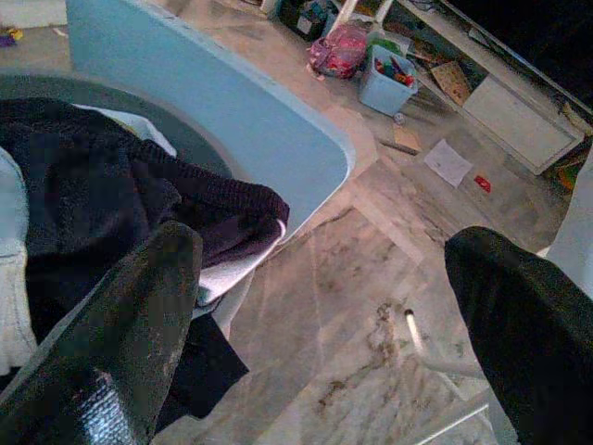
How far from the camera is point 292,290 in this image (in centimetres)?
103.6

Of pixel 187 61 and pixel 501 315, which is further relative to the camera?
pixel 187 61

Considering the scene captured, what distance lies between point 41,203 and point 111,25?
0.326 metres

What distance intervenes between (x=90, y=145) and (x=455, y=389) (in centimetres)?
113.1

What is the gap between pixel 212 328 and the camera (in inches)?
10.69

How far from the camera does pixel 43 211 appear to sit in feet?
0.608

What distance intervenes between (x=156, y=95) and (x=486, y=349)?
0.450 m

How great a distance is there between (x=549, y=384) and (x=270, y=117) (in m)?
0.377

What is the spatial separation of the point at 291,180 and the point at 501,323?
367 mm

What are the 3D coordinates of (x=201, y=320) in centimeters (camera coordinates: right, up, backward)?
(-6.9, -7.4, -27.3)

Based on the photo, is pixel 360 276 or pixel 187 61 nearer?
pixel 187 61

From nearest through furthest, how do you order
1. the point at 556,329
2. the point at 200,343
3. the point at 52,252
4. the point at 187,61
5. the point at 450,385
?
the point at 556,329
the point at 52,252
the point at 200,343
the point at 187,61
the point at 450,385

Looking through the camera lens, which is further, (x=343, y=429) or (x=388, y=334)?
(x=388, y=334)

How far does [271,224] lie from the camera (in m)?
0.298

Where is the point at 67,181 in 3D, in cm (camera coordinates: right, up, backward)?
(-12.0, 1.9, -19.5)

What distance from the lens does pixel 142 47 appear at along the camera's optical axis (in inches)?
16.57

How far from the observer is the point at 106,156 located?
0.214 metres

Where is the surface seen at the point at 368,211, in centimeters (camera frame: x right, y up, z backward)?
(25.6, 2.3, -134.7)

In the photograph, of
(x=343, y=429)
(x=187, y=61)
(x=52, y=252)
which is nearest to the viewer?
(x=52, y=252)

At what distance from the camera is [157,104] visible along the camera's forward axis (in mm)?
408

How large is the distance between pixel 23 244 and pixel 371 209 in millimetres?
1243

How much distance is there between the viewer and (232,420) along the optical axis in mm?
798

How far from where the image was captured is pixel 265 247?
0.955ft
